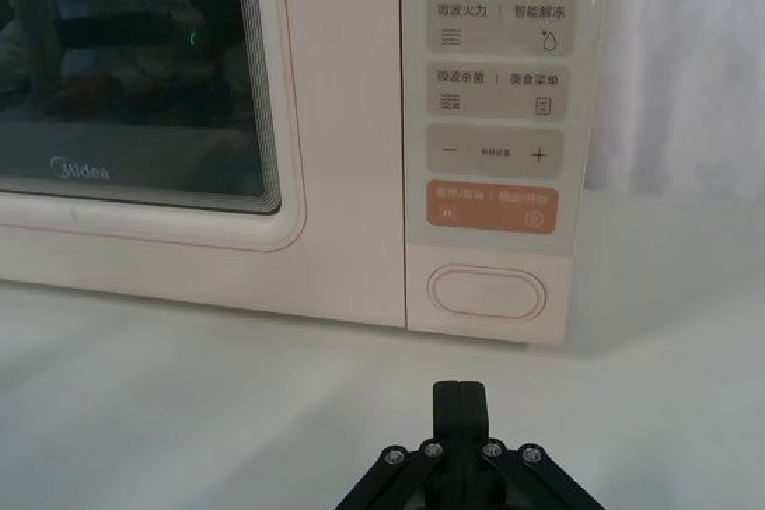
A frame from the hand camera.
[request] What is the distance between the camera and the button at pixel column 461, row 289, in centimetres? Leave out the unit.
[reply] 27.0
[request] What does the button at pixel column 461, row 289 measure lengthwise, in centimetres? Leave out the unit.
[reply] 5.8
